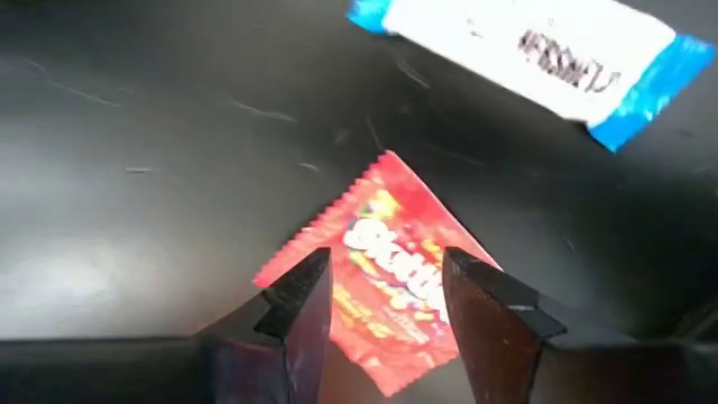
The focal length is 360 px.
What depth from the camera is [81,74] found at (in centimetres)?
13.6

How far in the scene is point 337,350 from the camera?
0.165 meters

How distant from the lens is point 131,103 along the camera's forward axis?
13.7 centimetres

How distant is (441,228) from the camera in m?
0.132

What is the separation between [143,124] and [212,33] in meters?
0.047

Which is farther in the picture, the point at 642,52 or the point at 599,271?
the point at 599,271

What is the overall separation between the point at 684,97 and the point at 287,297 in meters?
0.124

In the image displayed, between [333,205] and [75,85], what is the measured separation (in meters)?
0.109

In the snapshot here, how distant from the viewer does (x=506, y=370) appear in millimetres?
75

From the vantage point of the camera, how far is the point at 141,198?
153mm

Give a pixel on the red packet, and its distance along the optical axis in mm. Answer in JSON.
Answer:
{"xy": [381, 269], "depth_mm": 142}

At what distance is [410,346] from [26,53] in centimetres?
18.8

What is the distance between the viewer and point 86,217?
0.532 feet

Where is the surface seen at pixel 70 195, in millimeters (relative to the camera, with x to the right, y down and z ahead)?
(-127, -2, 159)

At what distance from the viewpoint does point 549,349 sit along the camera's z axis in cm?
6.0

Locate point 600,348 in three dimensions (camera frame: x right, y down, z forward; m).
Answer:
(0.033, 0.020, 0.049)

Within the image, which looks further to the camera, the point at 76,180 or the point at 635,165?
the point at 76,180

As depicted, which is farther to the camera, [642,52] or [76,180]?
[76,180]
